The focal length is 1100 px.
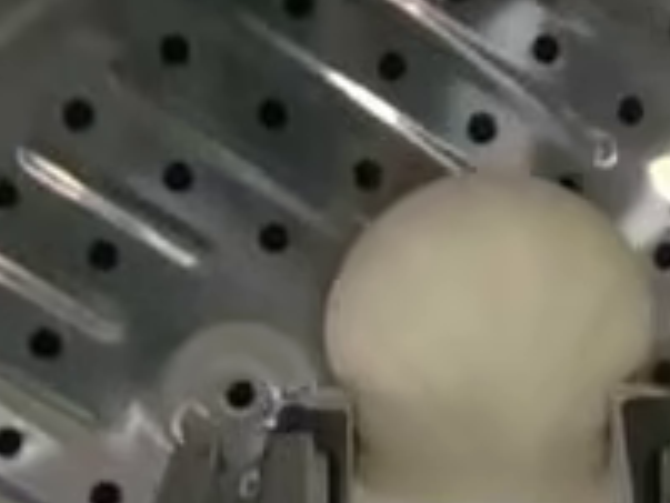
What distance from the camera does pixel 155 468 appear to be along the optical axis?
25.5cm

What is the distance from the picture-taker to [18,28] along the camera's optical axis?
0.754 feet

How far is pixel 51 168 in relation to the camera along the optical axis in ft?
0.79

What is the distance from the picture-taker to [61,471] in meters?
0.25

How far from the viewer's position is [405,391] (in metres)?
0.24

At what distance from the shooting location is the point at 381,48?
24.2 cm

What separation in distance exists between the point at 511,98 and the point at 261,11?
0.194 ft

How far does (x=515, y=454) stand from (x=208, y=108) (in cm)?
9.9

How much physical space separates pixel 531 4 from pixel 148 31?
0.09 metres

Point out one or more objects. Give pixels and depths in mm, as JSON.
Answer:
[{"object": "baozi", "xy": [488, 334], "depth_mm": 236}]

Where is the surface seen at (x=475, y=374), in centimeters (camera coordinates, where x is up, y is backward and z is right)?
(-2.6, -23.6, 3.0)

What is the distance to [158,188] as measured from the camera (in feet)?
0.80

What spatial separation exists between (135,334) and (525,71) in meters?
0.10

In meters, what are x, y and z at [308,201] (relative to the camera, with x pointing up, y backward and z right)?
(0.011, -0.246, -0.005)

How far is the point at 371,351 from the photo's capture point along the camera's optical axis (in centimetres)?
24.2
